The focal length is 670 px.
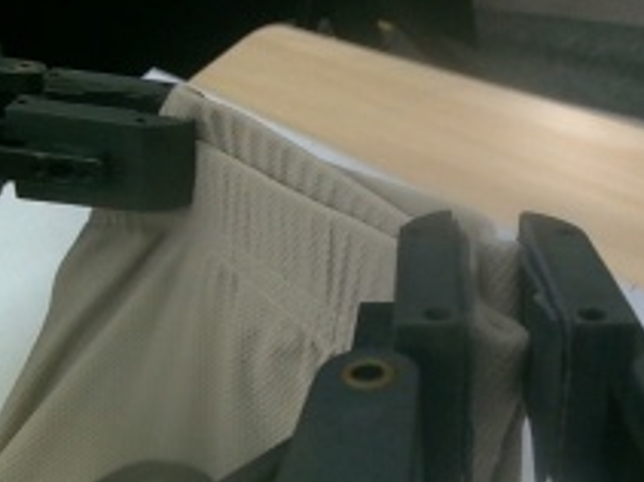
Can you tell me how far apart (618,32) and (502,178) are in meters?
1.262

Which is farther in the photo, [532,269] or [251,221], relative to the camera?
[251,221]

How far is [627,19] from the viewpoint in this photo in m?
1.395

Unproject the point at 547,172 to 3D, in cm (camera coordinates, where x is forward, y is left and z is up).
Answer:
(32.9, -11.7, 3.6)

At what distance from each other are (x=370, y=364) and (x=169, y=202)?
11.7 centimetres

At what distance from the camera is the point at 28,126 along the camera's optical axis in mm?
165

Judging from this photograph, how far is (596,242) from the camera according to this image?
0.291 metres

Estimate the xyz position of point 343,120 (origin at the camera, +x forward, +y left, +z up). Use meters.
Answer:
(0.427, -0.015, 0.077)

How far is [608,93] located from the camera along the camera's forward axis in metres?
1.281

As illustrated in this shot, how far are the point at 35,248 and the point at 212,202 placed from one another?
277mm

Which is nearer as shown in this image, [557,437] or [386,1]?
[557,437]

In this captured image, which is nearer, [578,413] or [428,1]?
[578,413]

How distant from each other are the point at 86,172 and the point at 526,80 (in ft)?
4.518

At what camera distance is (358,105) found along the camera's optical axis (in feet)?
1.412

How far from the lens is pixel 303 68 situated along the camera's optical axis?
48.4 cm

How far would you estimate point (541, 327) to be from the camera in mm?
82

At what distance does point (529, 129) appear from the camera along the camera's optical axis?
355 mm

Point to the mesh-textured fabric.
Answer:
[178,367]
